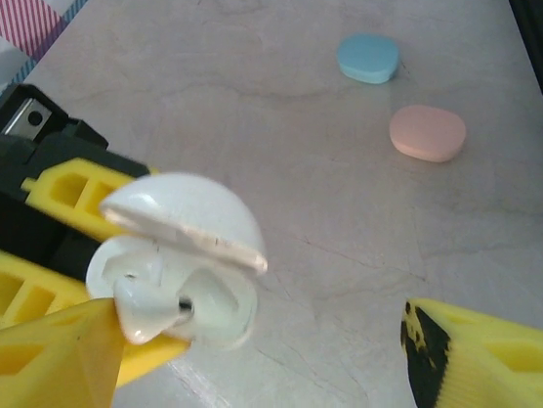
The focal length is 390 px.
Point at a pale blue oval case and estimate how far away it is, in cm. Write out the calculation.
Location: (366, 56)
Opposite edges: (337, 51), (398, 64)
Size in pixels = sqrt((398 - 337)^2 + (64 - 51)^2) = 62 px
True size: about 5.9 cm
Depth = focal length * true size / size in pixels = 390 * 5.9 / 62 = 37.1 cm
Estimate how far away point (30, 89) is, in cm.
14.6
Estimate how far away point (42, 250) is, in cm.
14.8
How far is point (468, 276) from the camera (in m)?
0.284
